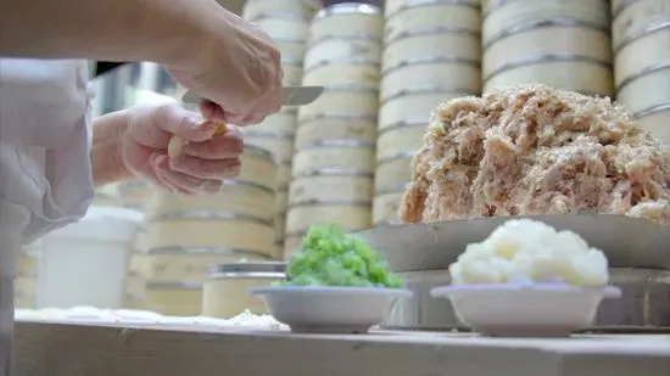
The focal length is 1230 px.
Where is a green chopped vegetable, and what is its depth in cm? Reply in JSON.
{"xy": [338, 262], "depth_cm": 124.8}
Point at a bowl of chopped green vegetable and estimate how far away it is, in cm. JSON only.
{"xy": [334, 285], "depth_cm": 122.6}
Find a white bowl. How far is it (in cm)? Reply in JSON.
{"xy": [525, 308], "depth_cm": 110.8}
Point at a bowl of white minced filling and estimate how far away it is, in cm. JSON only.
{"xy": [528, 282], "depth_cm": 110.8}
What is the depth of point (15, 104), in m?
1.440
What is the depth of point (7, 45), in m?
1.264
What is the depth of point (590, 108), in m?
1.627
